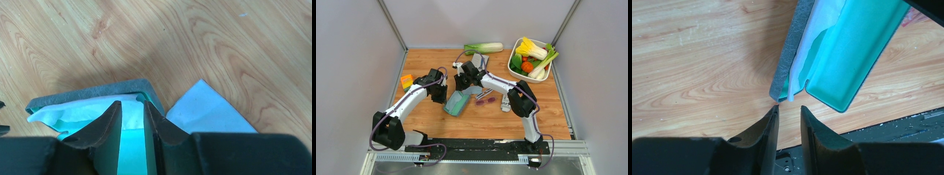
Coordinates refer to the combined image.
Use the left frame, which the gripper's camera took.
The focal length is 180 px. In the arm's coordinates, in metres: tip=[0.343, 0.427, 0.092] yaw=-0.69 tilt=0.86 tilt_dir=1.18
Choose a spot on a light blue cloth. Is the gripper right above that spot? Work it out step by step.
Light blue cloth: pixel (208, 110)
Spot straight below the gripper: (130, 102)
Error right in the image ≈ 0.068 m
Error up in the image ≈ -0.014 m
Image right, in the arm's axes = (cos(yaw), sin(yaw)) = (cos(-0.69), sin(-0.69)) = (0.771, -0.637)
Image up, in the arm's axes = (-sin(yaw), cos(yaw)) = (0.637, 0.771)
Move = error right × image right + error up × image up = 0.068 × (0.771, -0.637) + (-0.014) × (0.637, 0.771) = (0.044, -0.054) m
Target = tip + move = (0.343, 0.427) + (0.044, -0.054) = (0.387, 0.373) m
Distance to move = √(0.044² + (-0.054)²) = 0.070 m
Lined up (within 0.02 m)? 0.070 ≥ 0.02, so no
